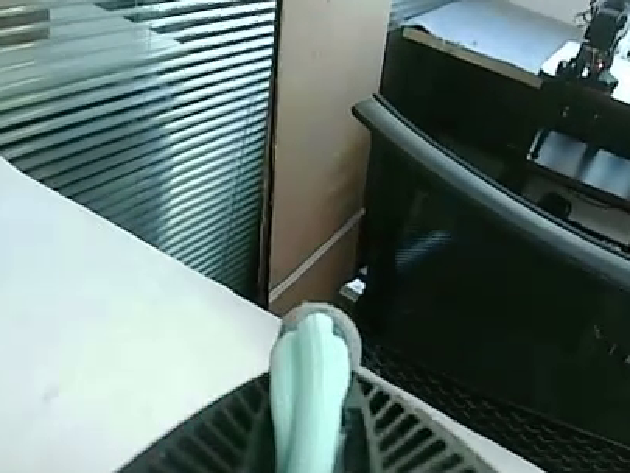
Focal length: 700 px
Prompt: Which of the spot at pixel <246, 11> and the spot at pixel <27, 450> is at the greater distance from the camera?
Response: The spot at pixel <246, 11>

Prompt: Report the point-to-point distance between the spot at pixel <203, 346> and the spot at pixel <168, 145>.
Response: 591mm

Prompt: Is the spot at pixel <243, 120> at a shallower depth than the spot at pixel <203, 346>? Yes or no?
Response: No

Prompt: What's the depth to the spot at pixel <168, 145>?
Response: 1135mm

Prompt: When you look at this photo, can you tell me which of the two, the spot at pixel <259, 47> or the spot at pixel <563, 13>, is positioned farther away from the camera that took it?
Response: The spot at pixel <563, 13>

